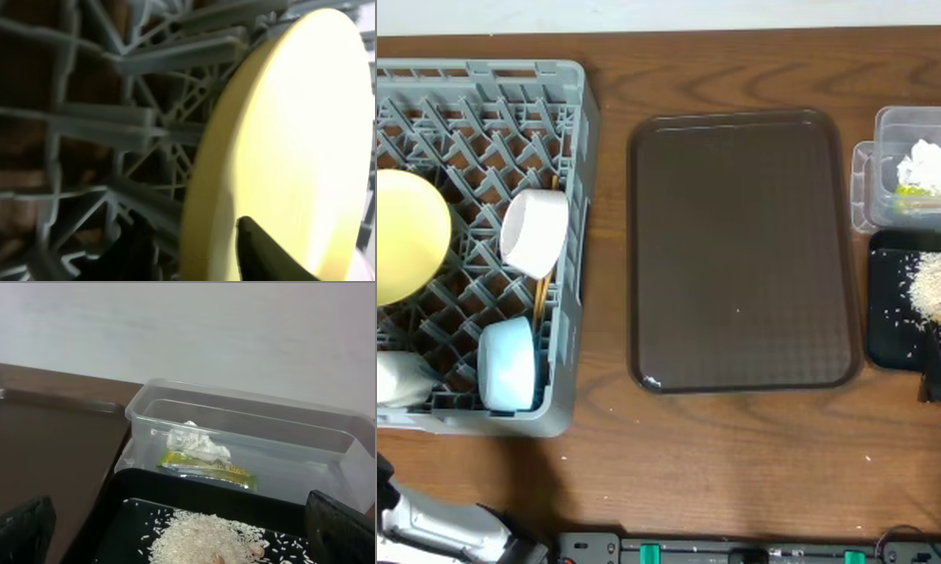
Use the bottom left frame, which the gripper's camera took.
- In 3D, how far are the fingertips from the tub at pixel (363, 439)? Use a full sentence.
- The distance from the fingertips to the tub at pixel (363, 439) is 35 centimeters.
